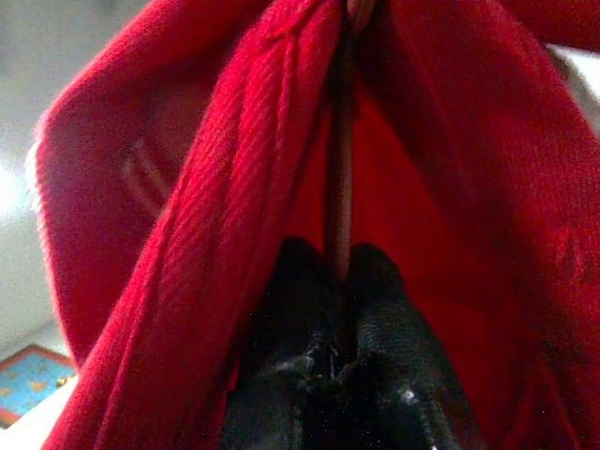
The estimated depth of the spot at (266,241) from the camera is 6.1 cm.
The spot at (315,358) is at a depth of 5.6 cm.
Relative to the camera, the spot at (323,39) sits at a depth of 6.4 cm.
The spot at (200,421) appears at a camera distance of 6.0 cm.
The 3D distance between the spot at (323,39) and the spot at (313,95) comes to 1.0 cm.
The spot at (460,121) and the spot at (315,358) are 5.5 cm apart.
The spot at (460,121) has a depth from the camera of 7.7 cm.
